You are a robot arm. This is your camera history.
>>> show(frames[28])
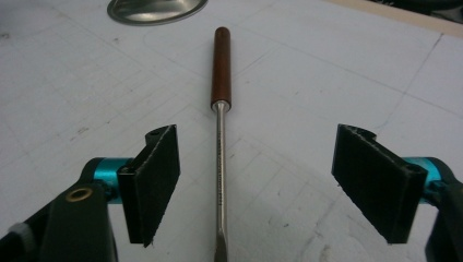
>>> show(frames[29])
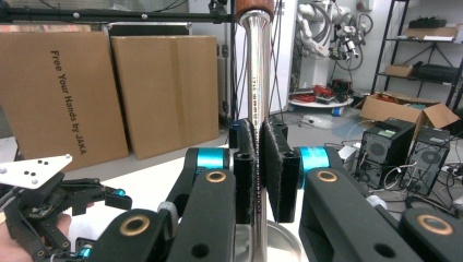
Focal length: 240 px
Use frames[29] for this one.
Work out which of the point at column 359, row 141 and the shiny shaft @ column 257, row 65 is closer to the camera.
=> the shiny shaft @ column 257, row 65
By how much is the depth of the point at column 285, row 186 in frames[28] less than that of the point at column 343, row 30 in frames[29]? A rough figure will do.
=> 2409mm
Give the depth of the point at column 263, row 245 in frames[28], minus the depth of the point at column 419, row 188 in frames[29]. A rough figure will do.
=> -1287mm
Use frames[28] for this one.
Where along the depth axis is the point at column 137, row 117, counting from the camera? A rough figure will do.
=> 204mm
